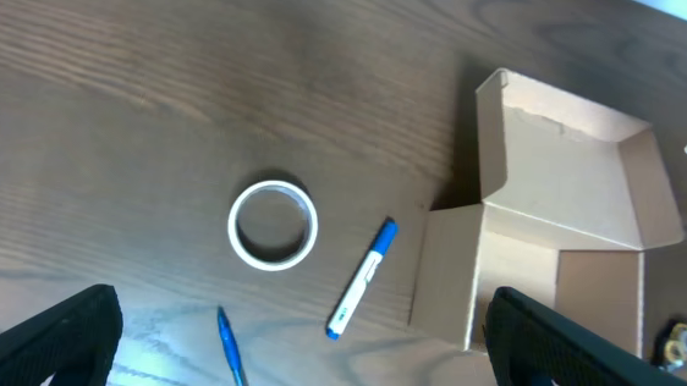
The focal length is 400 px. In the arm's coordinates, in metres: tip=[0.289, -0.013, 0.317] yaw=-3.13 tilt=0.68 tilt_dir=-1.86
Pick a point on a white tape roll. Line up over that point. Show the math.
White tape roll: at (265, 186)
Going straight down, the gripper lands at: (223, 258)
Gap right in the picture ≈ 0.040 m
Gap up in the picture ≈ 0.075 m
Picture right, in the arm's axes = (cos(yaw), sin(yaw)) = (cos(-3.13), sin(-3.13)) = (-1.000, -0.012)
Picture up, in the arm's axes = (-sin(yaw), cos(yaw)) = (0.012, -1.000)
Move = gap right * picture right + gap up * picture up = 0.040 * (-1.000, -0.012) + 0.075 * (0.012, -1.000) = (-0.039, -0.075) m
New position = tip + move = (0.289, -0.013) + (-0.039, -0.075) = (0.250, -0.088) m
Length of the move = sqrt((-0.039)^2 + (-0.075)^2) = 0.085 m
Lined up before moving (within 0.02 m)? 0.085 >= 0.02, so no
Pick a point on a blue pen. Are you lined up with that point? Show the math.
Blue pen: at (352, 296)
Going straight down, the gripper lands at: (223, 258)
Gap right in the picture ≈ 0.136 m
Gap up in the picture ≈ -0.039 m
Picture right, in the arm's axes = (cos(yaw), sin(yaw)) = (cos(-3.13), sin(-3.13)) = (-1.000, -0.012)
Picture up, in the arm's axes = (-sin(yaw), cos(yaw)) = (0.012, -1.000)
Move = gap right * picture right + gap up * picture up = 0.136 * (-1.000, -0.012) + (-0.039) * (0.012, -1.000) = (-0.136, 0.037) m
New position = tip + move = (0.289, -0.013) + (-0.136, 0.037) = (0.153, 0.024) m
Length of the move = sqrt((-0.136)^2 + 0.037^2) = 0.141 m
Lined up (within 0.02 m)? 0.141 >= 0.02, so no
